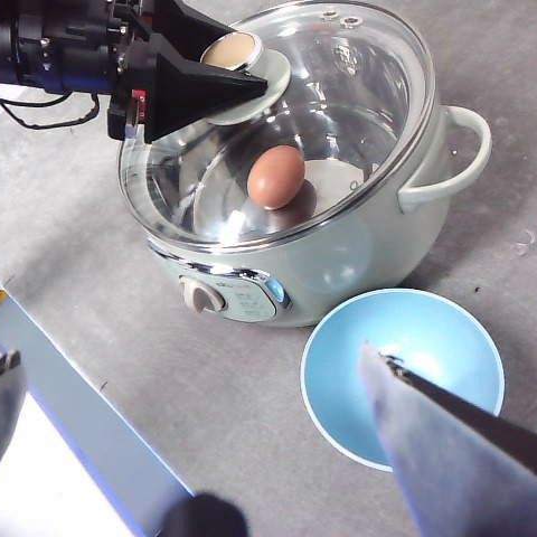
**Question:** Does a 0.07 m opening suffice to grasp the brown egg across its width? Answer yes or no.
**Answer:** Yes

